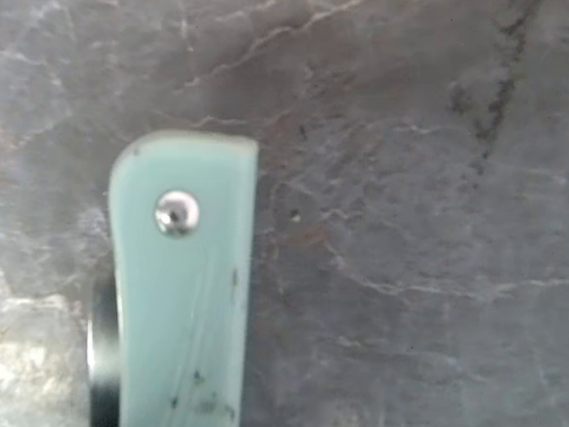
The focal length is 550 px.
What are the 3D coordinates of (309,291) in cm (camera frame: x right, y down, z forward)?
(0.4, 1.5, 12.2)

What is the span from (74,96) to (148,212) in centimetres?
4.1

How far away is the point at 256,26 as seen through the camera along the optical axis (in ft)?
0.364

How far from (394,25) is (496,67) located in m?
0.022

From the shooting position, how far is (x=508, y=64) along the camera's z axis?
0.399ft

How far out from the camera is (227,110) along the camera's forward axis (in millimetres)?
112

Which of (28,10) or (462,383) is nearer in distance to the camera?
(28,10)

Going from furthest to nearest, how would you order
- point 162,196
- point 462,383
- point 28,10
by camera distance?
point 462,383, point 28,10, point 162,196

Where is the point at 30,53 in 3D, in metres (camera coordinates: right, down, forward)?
(-0.052, -0.031, 0.103)

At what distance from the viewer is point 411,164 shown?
121mm

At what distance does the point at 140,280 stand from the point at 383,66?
0.066m

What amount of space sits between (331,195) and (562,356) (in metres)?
0.058

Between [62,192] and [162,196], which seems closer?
[162,196]

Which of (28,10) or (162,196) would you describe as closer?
(162,196)

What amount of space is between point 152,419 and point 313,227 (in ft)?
0.172

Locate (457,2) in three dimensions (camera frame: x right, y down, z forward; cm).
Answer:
(3.2, -3.9, 11.8)

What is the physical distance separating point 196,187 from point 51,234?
0.154ft

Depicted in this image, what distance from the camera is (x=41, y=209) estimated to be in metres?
0.108

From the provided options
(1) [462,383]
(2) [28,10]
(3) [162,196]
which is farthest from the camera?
(1) [462,383]

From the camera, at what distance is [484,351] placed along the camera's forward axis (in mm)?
131

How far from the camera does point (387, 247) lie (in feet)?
0.404

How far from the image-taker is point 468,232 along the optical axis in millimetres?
126

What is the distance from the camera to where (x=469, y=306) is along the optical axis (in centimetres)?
12.9
